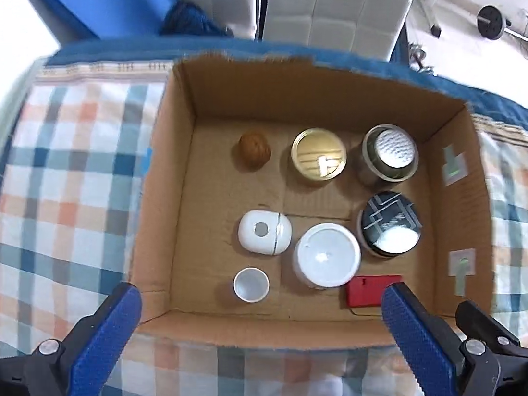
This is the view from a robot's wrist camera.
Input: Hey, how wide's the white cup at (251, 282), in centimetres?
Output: about 3.4 cm
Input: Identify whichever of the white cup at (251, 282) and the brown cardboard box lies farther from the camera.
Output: the brown cardboard box
